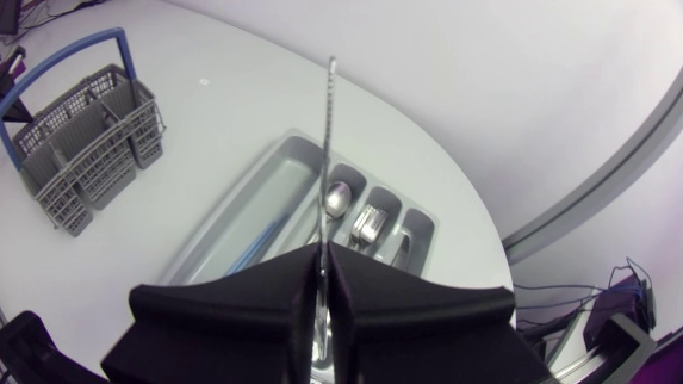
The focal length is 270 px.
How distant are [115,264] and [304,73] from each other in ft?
1.86

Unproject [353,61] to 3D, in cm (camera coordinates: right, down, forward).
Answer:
(3.4, -33.3, 63.7)

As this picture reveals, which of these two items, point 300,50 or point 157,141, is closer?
point 157,141

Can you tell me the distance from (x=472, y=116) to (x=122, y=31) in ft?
2.40

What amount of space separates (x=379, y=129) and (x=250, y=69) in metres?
0.33

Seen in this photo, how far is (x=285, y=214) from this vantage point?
39.5 cm

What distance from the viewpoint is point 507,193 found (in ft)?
2.37

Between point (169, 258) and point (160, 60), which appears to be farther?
point (160, 60)

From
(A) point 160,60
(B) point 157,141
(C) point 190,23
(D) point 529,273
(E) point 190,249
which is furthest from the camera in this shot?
(D) point 529,273

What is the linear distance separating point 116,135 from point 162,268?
18.4cm

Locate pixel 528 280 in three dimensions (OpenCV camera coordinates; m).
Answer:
(0.691, 0.335, 0.785)

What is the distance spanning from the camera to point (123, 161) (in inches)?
11.16

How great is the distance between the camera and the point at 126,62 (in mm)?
252

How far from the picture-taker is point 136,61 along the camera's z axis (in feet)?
1.47

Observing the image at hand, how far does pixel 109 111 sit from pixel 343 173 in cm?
36.7

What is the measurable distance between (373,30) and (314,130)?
299 mm

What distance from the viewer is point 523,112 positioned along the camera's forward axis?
539 millimetres

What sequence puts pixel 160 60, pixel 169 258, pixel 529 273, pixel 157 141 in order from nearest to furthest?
pixel 169 258
pixel 157 141
pixel 160 60
pixel 529 273

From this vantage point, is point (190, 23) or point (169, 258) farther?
point (190, 23)

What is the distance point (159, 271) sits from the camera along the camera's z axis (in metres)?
0.28

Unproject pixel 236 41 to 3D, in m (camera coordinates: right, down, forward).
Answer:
(-0.277, -0.402, 0.603)

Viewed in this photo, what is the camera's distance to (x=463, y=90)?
1.895 ft

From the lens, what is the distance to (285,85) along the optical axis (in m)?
0.56
